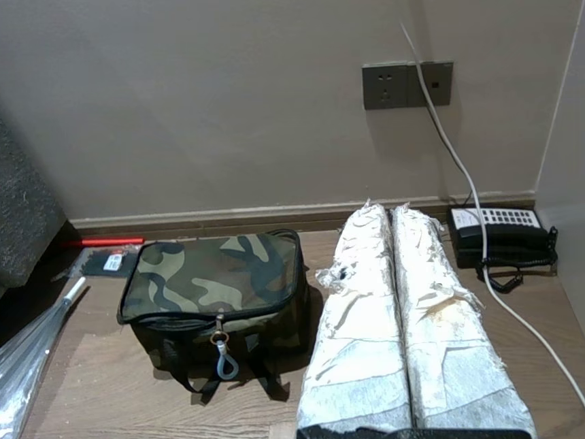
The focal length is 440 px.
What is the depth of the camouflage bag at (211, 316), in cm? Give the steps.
Physical size ≈ 32.9 cm
Endpoints: (118, 320), (309, 313)
Size in pixels = √((309 − 118)² + (320 − 313)²) = 191 px
Distance = focal length × physical size / size in pixels = 440 × 32.9 / 191 = 75.8 cm
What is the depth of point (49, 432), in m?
0.791
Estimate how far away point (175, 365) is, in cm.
74.7
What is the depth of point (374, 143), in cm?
96.1
